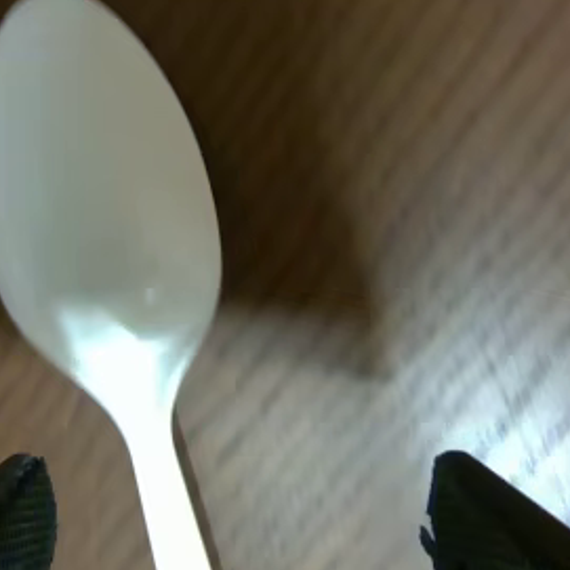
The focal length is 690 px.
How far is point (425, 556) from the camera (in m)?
0.122
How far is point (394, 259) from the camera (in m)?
0.106
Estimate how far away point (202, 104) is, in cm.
10.2
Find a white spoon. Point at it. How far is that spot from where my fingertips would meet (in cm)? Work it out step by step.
Where the fingertips would meet: pixel (228, 510), depth ≈ 9.5 cm
White spoon: pixel (97, 217), depth ≈ 10.7 cm
Forward = object depth - fingertip depth = 10.7 - 9.5 = 1.2 cm
Right of the fingertips ≈ -2.0 cm
Down from the fingertips ≈ -4.1 cm
Total distance = √(forward² + right² + down²) = √(1.2² + (-2.0)² + (-4.1)²) = 4.7 cm
